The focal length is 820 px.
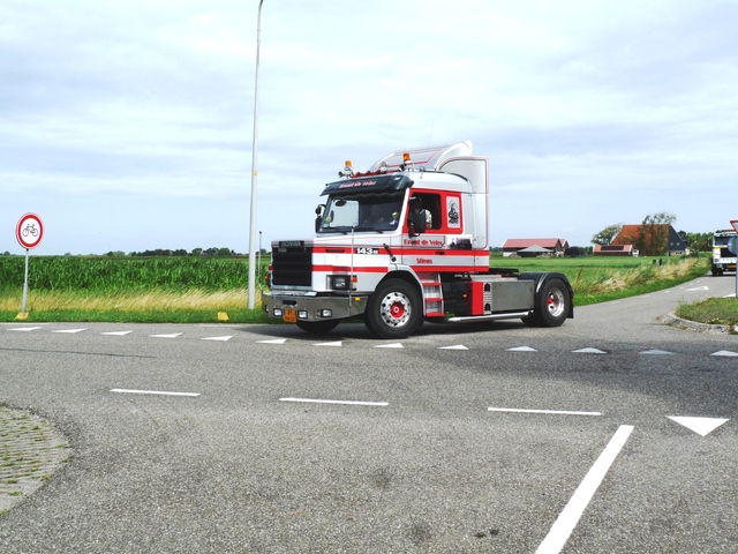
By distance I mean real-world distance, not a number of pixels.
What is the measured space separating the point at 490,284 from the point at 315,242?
11.6ft

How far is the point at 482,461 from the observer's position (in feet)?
18.2

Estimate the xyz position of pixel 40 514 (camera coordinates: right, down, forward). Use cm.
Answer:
(-178, 129, 443)

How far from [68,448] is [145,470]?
932mm

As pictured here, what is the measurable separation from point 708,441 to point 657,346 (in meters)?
6.62

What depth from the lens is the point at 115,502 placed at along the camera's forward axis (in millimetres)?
4641

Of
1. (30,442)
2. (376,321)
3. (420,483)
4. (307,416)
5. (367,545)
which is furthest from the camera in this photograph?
(376,321)

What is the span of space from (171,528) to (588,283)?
96.6 feet

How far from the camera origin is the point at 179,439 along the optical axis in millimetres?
6270

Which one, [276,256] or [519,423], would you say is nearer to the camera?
[519,423]

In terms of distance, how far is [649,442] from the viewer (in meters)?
6.11

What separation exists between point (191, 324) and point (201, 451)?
11332 millimetres

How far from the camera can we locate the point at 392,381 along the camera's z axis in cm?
923

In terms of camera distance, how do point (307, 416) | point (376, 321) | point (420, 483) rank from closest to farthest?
point (420, 483) < point (307, 416) < point (376, 321)

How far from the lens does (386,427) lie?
21.9ft

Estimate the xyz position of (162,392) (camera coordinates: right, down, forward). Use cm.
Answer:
(-213, 119, 841)

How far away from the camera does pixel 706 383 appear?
889 centimetres

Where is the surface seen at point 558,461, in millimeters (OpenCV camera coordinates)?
(1292, 1253, 5566)

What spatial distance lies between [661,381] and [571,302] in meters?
7.61

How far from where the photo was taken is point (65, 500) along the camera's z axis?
4.68m

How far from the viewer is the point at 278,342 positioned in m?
13.4

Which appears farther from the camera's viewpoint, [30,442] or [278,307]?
[278,307]
